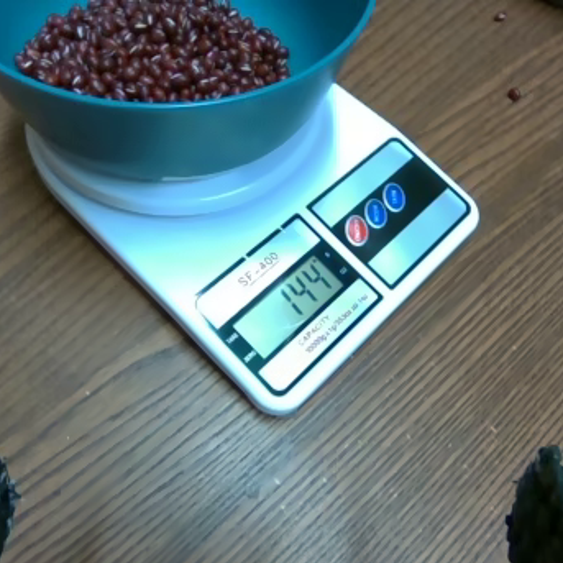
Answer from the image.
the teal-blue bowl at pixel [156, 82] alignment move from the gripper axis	left: 5.0 cm / up: 5.4 cm
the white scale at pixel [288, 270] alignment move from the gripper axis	right: 0.7 cm / down: 2.2 cm
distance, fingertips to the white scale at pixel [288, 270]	15.0 cm
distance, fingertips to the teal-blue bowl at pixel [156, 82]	19.0 cm
